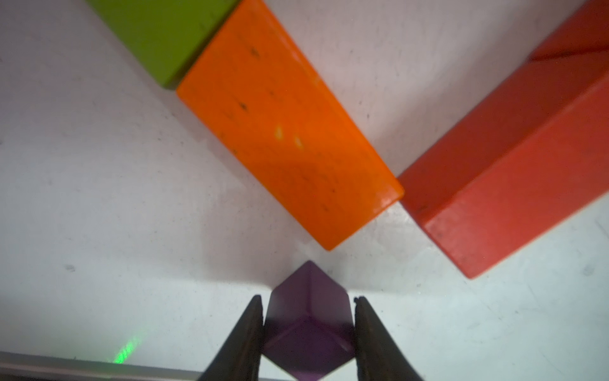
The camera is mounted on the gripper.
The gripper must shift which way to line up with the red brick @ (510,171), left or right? Right.
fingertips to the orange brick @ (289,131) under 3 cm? No.
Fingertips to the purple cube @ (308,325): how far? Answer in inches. 0.6 in.
